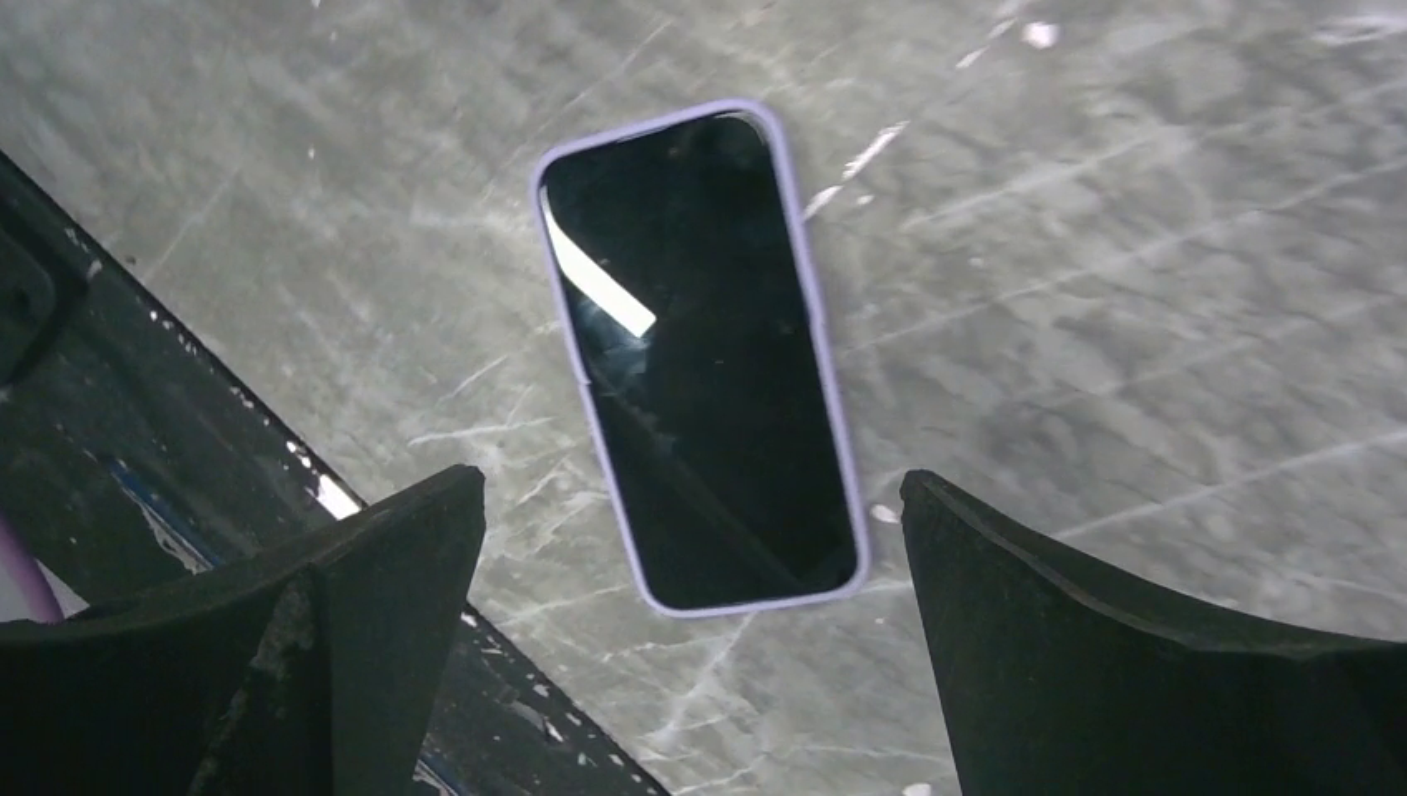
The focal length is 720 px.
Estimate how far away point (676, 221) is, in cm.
21.2
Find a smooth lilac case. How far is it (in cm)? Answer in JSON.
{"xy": [730, 106], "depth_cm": 20.0}
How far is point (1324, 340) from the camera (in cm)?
19.7
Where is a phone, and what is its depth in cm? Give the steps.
Position in the image: (686, 291)
Edge pixels: (646, 121), (761, 607)
Apparent span = √((761 − 646)² + (607 − 121)²) = 499 px
True span ≈ 15.5 cm
Depth = focal length × true span / apparent span = 720 × 15.5 / 499 = 22.4 cm
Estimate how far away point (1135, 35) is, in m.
0.186
